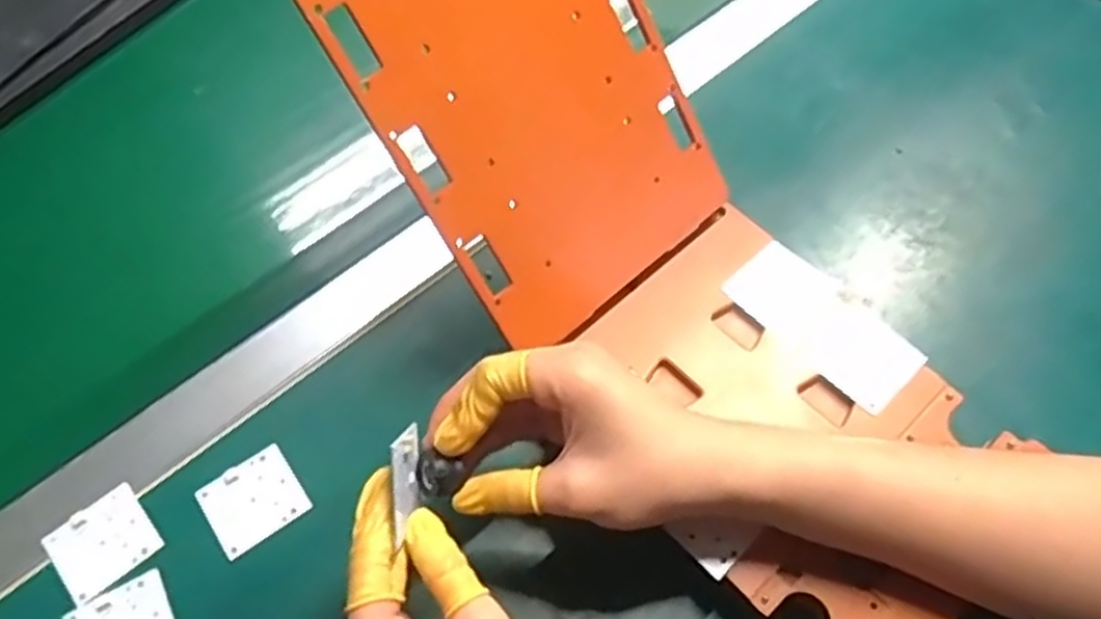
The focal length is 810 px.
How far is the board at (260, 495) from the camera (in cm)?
43.3
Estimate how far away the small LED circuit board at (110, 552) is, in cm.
42.2
